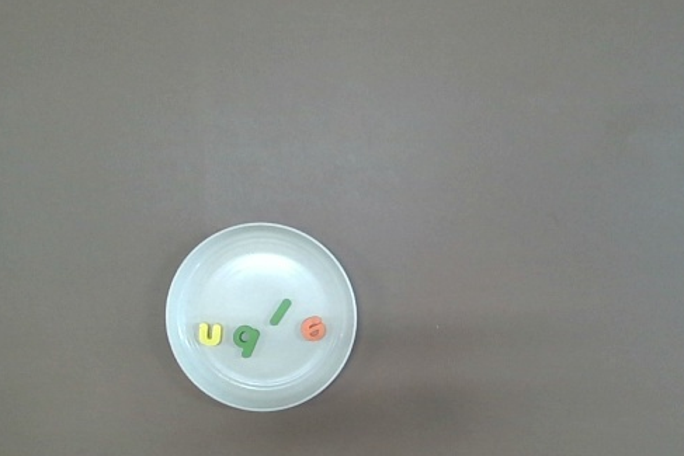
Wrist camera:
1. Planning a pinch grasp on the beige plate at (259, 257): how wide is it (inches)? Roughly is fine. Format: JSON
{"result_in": 8}
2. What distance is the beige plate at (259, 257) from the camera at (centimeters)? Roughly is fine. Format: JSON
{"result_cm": 58}
